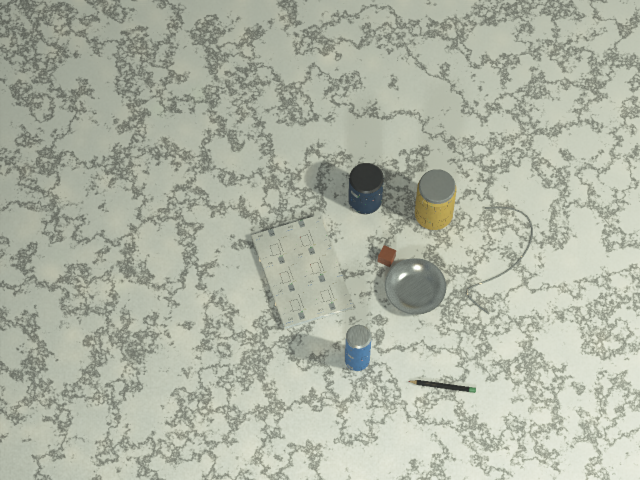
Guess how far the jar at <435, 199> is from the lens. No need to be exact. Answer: 464 cm
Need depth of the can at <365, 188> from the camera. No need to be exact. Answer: 469 cm
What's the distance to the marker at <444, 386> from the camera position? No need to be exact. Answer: 460 cm
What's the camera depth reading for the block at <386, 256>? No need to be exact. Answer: 471 cm
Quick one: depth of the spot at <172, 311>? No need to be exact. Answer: 468 cm
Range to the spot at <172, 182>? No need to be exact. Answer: 481 cm
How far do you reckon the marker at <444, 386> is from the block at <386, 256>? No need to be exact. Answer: 32 cm
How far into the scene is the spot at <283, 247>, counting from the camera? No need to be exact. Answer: 473 cm
